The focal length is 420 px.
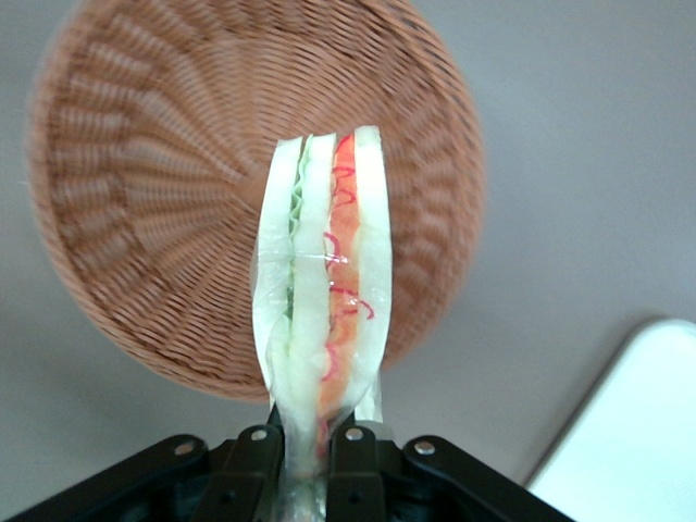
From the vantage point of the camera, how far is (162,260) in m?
0.325

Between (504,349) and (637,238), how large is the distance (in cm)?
13.3

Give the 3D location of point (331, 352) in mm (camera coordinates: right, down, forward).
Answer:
(-6, 28, 136)

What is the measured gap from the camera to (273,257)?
0.154 metres

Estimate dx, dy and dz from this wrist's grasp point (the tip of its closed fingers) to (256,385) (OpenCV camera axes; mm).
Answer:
(-56, 33, 139)

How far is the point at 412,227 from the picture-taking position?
0.306 metres

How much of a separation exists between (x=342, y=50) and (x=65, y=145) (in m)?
0.194

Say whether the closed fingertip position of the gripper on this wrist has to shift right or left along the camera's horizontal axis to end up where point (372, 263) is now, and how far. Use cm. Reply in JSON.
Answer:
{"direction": "right", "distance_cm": 2.0}

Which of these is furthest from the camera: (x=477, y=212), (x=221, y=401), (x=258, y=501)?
(x=221, y=401)

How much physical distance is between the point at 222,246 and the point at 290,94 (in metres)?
0.122

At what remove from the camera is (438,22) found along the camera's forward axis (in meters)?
0.291

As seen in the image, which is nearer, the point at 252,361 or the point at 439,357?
the point at 252,361

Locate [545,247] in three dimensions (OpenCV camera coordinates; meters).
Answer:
(0.151, -0.015, 0.327)

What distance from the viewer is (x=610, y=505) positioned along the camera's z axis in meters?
0.382

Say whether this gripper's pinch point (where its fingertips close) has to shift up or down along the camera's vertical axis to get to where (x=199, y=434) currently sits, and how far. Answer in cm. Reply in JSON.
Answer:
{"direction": "down", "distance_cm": 9.9}

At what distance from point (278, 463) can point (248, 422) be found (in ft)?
0.952

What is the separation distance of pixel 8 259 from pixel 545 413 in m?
0.469

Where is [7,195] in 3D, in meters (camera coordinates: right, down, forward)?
(-0.271, -0.056, 0.331)

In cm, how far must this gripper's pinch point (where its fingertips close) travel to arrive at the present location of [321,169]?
9.2

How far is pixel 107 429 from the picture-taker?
381 mm

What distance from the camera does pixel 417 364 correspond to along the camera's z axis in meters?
0.355

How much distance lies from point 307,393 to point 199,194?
8.97 inches

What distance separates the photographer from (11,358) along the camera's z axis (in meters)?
0.367

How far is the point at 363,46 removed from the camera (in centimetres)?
26.9

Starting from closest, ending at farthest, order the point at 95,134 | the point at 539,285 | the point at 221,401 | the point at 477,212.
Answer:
1. the point at 477,212
2. the point at 95,134
3. the point at 539,285
4. the point at 221,401

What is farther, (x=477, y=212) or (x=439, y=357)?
(x=439, y=357)

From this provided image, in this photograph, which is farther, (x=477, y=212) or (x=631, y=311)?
(x=631, y=311)
